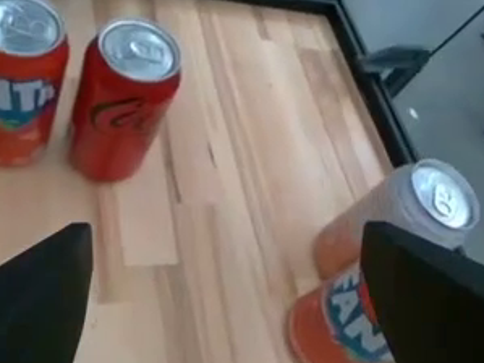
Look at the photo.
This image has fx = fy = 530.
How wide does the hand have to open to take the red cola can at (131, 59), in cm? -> roughly 6 centimeters
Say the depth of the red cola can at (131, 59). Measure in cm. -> Its depth is about 33 centimeters.
